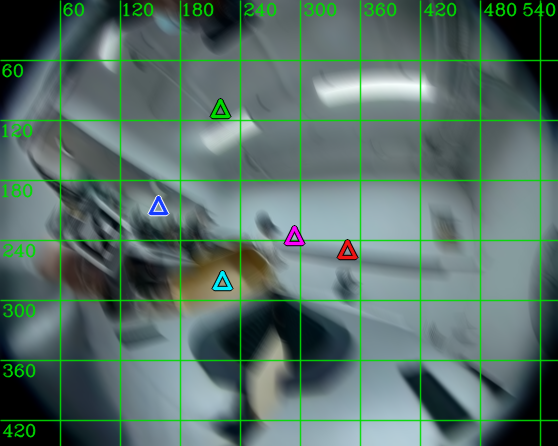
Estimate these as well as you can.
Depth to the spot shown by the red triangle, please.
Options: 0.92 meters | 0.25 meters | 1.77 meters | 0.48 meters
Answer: 1.77 meters
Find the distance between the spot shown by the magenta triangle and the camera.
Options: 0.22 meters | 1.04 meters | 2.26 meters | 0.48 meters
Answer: 2.26 meters
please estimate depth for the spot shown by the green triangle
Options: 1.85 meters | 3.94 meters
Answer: 1.85 meters
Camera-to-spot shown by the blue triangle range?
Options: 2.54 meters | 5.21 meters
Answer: 5.21 meters
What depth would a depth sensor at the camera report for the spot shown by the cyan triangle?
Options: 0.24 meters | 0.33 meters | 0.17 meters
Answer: 0.24 meters
